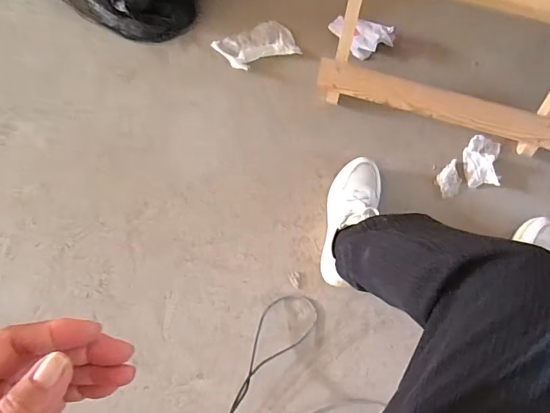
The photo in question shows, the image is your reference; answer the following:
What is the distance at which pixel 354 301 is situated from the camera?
0.78 m

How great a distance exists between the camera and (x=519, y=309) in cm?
31.2

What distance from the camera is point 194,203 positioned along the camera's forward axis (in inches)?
32.91

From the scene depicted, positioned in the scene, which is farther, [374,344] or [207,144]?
[207,144]

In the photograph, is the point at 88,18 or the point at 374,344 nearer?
the point at 374,344

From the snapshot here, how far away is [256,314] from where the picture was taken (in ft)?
2.56

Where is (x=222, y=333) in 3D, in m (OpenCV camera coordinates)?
(-0.096, 0.241, 0.779)

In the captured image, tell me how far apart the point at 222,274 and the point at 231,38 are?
494 millimetres

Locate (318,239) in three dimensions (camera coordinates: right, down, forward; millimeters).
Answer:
(90, 66, 796)

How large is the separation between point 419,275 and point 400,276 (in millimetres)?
41

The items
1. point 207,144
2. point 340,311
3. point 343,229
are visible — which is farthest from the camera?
point 207,144

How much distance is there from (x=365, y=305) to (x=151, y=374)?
0.42 metres

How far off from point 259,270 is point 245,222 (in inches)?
3.95

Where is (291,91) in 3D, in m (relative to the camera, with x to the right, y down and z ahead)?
(0.038, -0.240, 0.851)

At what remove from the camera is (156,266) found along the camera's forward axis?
0.81m

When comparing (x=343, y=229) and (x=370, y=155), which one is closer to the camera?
(x=343, y=229)

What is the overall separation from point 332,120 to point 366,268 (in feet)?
1.24

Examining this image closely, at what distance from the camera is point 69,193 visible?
0.87 meters

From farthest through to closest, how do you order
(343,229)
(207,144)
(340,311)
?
(207,144) → (340,311) → (343,229)

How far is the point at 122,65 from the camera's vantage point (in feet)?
2.92

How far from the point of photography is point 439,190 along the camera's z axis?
800mm

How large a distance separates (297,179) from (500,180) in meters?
0.42

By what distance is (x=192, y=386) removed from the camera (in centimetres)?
75.8
